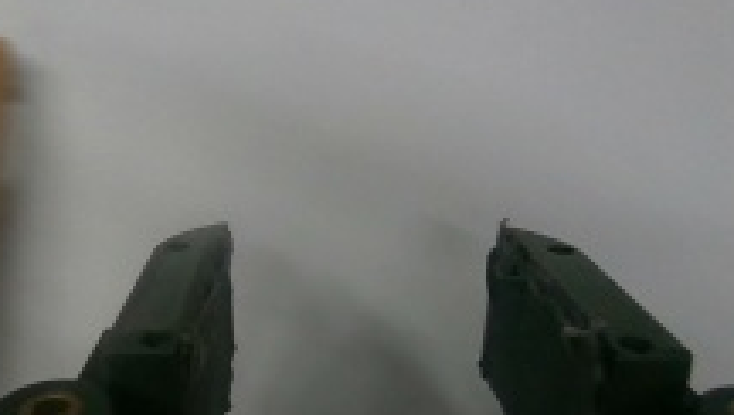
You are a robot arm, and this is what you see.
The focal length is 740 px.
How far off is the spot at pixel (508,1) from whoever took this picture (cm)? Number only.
16.2
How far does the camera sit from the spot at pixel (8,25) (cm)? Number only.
15.3
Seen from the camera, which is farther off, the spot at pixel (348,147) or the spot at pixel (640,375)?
spot at pixel (348,147)
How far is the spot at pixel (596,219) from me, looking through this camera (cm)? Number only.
13.9
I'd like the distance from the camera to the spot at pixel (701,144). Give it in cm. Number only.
14.8
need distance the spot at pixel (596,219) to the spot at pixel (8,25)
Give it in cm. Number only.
12.6
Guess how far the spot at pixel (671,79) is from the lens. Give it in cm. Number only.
15.4
